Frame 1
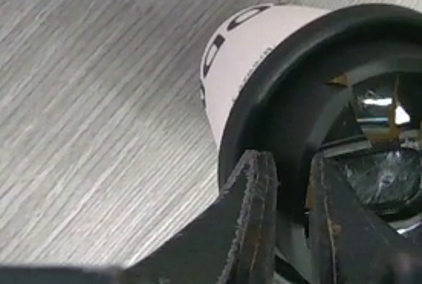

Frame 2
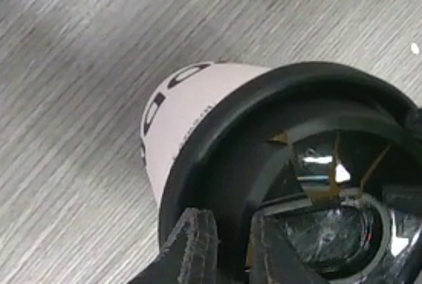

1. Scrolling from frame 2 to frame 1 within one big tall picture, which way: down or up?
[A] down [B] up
A
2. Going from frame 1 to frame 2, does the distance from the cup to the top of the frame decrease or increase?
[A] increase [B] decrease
A
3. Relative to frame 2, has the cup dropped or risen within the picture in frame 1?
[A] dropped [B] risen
B
